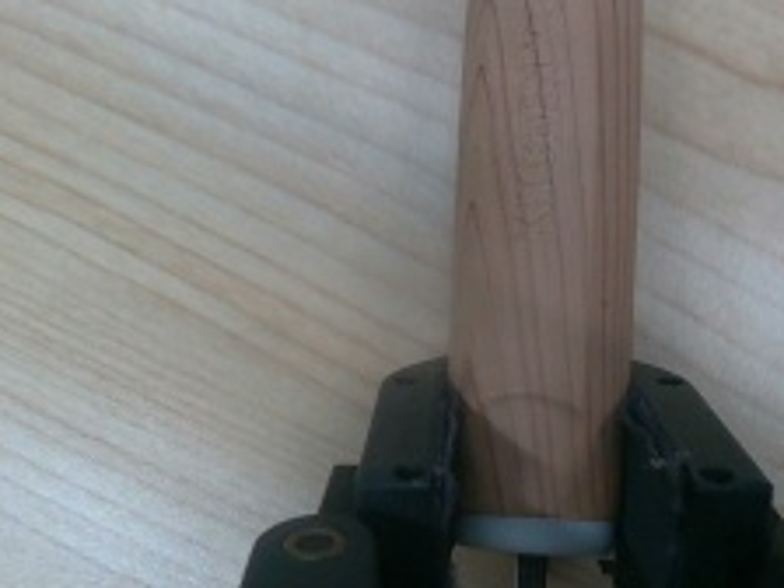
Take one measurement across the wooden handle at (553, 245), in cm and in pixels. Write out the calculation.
True size ~ 2.2 cm
Opposite edges: (453, 242), (635, 249)
Size in the image = sqrt((635 - 453)**2 + (249 - 242)**2) = 182 px
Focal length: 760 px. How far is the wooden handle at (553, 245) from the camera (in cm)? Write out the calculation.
Depth = focal length * true size / size in the image = 760 * 2.2 / 182 = 9.2 cm
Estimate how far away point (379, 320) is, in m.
0.124
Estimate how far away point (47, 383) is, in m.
0.122
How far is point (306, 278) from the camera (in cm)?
12.4
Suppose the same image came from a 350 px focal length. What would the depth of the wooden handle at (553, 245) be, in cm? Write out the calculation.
Depth = focal length * true size / size in the image = 350 * 2.2 / 182 = 4.2 cm
